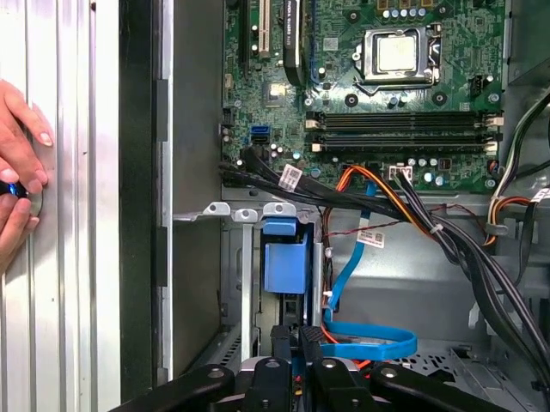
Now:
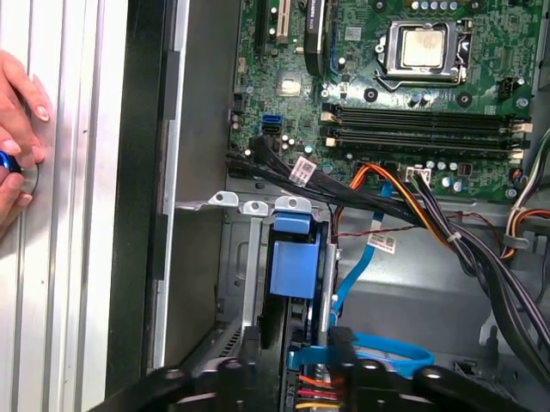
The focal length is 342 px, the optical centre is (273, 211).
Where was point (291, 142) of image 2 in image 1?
[280, 150]
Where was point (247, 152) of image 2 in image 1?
[239, 162]
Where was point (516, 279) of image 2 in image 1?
[495, 264]
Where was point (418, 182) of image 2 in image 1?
[401, 179]
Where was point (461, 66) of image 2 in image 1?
[434, 67]
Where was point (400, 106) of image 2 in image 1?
[380, 108]
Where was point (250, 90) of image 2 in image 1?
[238, 104]
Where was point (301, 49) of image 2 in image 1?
[282, 62]
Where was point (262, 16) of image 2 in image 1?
[244, 35]
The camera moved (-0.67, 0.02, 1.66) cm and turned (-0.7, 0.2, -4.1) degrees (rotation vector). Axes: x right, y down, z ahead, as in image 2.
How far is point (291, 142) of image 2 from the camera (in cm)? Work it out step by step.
Same point in image 1: (280, 150)
Lens distortion: small
Corrected for the turn = (280, 150) rotated by (0.7, -0.2, 4.1) degrees = (283, 146)
Shift in x = 283 - 291 = -8 px, too small to triangulate
Depth ≈ 29.6 cm
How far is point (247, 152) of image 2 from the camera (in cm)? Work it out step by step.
Same point in image 1: (239, 162)
Lens distortion: small
Corrected for the turn = (239, 162) rotated by (0.7, -0.2, 4.1) degrees = (241, 155)
Shift in x = 241 - 247 = -6 px, too small to triangulate
Depth ≈ 29.8 cm
